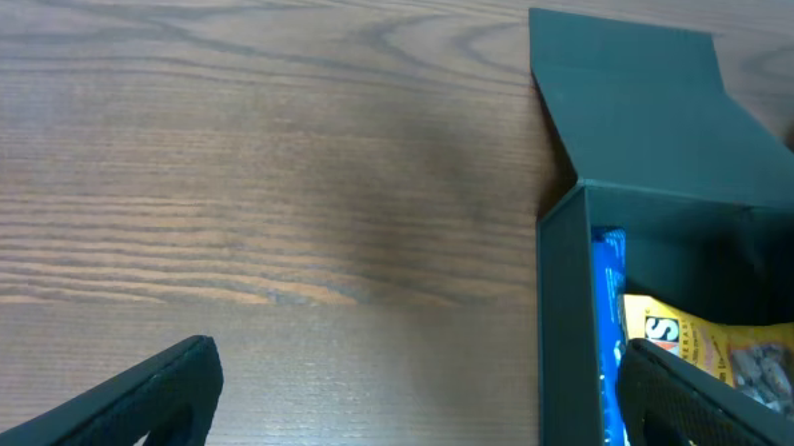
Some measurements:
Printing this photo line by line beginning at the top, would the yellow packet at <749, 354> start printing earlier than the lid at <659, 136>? no
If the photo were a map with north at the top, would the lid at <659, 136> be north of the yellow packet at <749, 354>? yes
